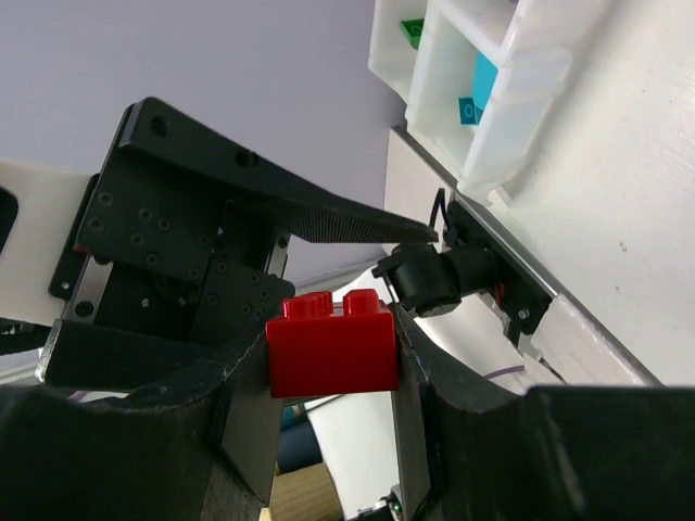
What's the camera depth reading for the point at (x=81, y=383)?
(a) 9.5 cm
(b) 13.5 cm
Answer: (b)
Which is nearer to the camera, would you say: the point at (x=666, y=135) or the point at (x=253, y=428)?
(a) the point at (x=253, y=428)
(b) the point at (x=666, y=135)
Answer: (a)
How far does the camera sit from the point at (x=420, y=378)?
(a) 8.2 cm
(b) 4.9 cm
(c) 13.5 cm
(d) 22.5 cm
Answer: (a)
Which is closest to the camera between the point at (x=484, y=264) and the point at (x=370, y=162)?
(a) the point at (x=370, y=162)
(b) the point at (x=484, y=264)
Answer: (b)
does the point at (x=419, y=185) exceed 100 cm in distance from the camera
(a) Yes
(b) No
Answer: (b)
